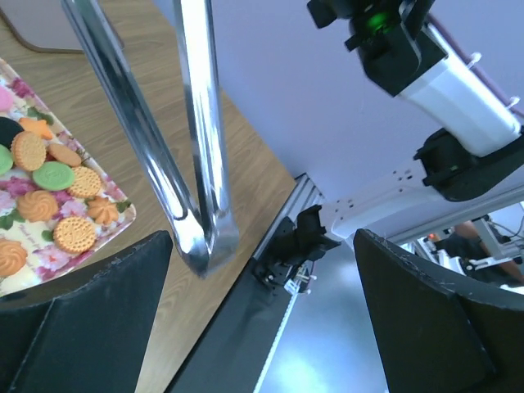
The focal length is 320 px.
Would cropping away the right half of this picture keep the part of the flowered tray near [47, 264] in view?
Yes
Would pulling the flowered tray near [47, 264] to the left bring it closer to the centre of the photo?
No
